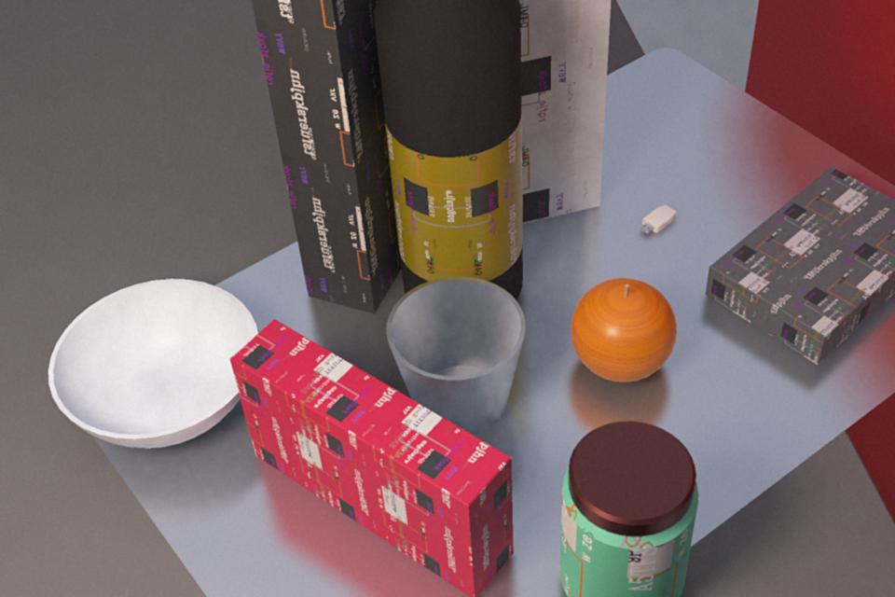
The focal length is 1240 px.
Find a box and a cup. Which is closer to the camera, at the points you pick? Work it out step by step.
Box: at (378, 456), depth ≈ 69.3 cm
Cup: at (458, 345), depth ≈ 84.0 cm
Comparison: 69.3 < 84.0
Closer: box
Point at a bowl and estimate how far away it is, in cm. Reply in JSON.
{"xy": [151, 363], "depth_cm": 86.5}
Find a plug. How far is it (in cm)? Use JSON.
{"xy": [658, 219], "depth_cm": 93.7}
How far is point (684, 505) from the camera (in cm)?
64.2
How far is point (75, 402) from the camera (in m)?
0.815
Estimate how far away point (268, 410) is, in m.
0.752
